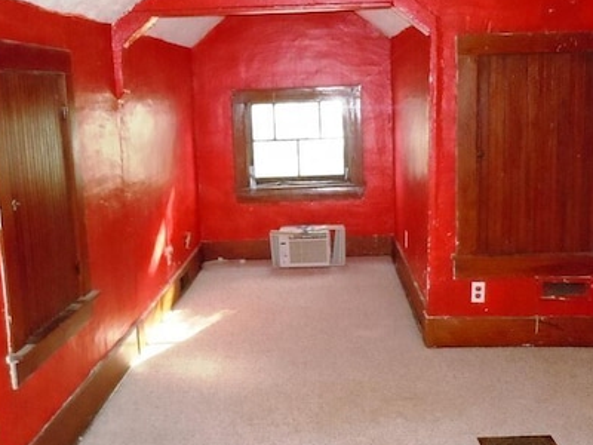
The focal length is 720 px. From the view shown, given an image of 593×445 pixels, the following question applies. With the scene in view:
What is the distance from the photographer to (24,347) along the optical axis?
2.92m

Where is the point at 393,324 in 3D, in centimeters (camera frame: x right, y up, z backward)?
(69, -72, -507)

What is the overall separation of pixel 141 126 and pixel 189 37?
1750mm

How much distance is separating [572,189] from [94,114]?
2868mm

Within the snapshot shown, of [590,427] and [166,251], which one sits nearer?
[590,427]

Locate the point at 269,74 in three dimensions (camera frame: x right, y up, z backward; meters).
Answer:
(-0.27, 1.44, -6.95)

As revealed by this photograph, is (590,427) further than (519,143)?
No

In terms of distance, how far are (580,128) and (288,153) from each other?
3.34 metres

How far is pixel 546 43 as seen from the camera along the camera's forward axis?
4212 millimetres

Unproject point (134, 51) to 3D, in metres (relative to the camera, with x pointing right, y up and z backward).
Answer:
(-1.08, 1.14, -4.73)

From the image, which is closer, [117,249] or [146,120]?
[117,249]

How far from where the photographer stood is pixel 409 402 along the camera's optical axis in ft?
12.5

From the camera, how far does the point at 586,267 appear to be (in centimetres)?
441

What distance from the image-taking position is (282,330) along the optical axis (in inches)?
197

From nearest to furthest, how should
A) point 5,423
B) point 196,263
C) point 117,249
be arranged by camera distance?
point 5,423
point 117,249
point 196,263

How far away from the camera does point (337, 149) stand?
7.13m

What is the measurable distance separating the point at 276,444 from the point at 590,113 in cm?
269

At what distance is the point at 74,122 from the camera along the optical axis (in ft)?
11.7

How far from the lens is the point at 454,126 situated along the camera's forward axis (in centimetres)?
437

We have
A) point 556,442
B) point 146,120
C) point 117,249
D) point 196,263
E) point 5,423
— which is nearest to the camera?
point 5,423

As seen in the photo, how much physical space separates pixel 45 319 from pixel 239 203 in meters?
4.02

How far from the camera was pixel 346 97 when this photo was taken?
694 centimetres

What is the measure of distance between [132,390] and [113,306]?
0.50 m
